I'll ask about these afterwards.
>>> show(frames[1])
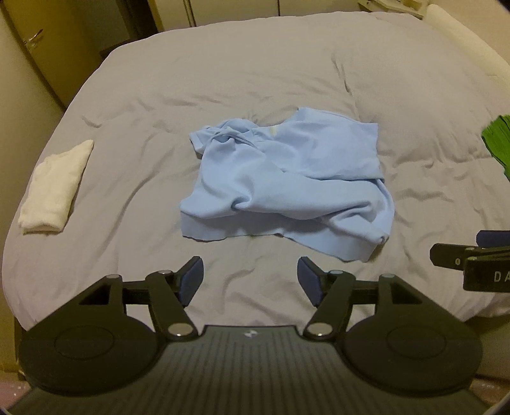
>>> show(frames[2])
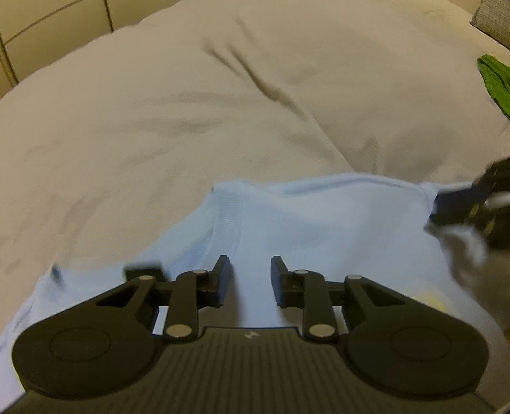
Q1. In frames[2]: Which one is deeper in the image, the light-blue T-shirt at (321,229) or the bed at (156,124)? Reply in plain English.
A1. The bed lies farther out.

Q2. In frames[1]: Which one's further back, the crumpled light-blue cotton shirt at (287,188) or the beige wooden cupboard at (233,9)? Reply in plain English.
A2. The beige wooden cupboard is deeper.

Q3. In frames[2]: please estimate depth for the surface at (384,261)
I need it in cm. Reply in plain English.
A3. About 16.0 centimeters from the camera.

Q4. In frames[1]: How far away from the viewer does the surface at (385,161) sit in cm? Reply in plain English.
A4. Roughly 51.4 centimeters.

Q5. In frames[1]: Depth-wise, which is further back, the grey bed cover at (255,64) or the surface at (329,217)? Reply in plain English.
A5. That's the grey bed cover at (255,64).

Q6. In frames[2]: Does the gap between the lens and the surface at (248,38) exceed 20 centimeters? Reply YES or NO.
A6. YES.

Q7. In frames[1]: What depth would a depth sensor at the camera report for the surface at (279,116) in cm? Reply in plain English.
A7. It's about 60.5 centimeters away.

